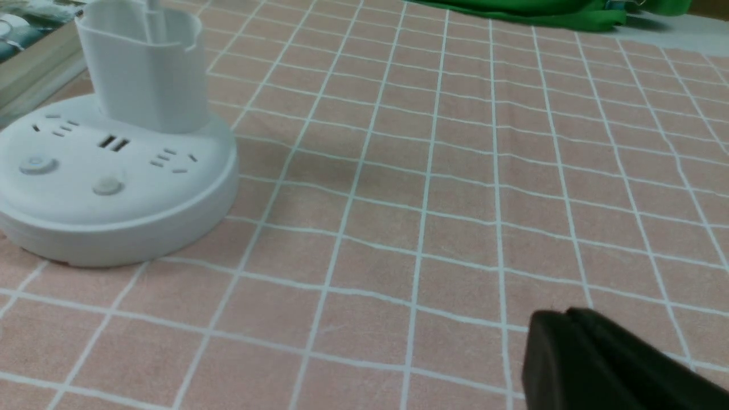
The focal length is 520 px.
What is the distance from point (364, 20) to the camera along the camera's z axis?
0.54 meters

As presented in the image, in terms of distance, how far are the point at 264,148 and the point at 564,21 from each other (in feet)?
1.38

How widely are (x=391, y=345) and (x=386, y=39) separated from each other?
1.153ft

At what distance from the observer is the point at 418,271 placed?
291 millimetres

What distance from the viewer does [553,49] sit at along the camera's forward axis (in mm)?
547

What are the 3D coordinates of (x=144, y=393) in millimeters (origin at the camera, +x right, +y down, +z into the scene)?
(-92, 77, 218)

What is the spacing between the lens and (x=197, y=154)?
0.963ft

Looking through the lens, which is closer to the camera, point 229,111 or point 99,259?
point 99,259

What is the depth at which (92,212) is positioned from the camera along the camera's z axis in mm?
253

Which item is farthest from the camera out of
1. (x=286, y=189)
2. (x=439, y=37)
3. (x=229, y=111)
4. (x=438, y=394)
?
(x=439, y=37)

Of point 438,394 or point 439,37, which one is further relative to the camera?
point 439,37

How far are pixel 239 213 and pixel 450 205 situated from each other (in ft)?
0.44

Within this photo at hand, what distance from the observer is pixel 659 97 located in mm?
495

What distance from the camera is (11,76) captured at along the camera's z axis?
34.2cm

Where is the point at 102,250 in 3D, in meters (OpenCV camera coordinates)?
(-0.129, 0.020, 0.256)

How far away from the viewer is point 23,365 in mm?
220

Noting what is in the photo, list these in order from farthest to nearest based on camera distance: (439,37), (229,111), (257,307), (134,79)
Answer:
(439,37), (229,111), (134,79), (257,307)

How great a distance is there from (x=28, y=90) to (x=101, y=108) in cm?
9.2

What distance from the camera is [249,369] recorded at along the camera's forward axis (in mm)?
233

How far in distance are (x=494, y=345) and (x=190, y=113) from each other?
0.21m

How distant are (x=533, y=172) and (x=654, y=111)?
0.593 ft

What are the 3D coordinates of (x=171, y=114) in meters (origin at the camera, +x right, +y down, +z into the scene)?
(-0.112, -0.056, 0.300)
